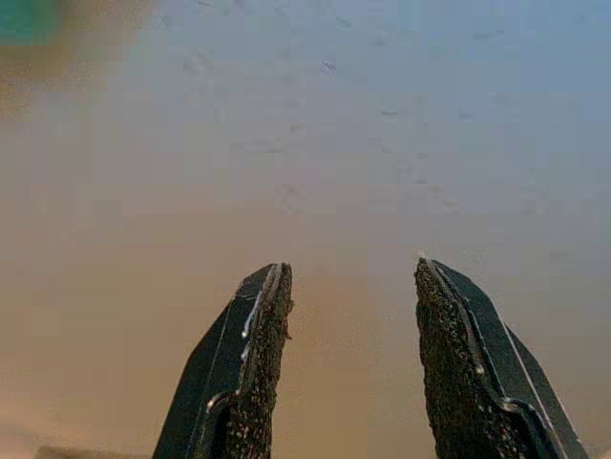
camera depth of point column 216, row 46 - 6.9 inches.
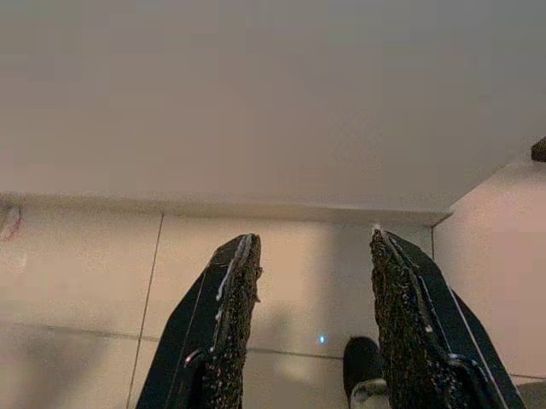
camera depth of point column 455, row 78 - 12.5 inches.
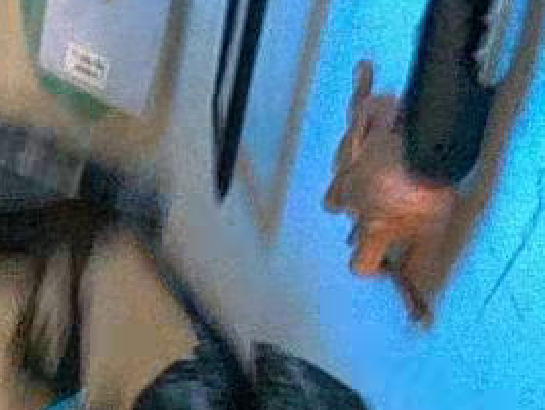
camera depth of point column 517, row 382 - 4.3 inches.
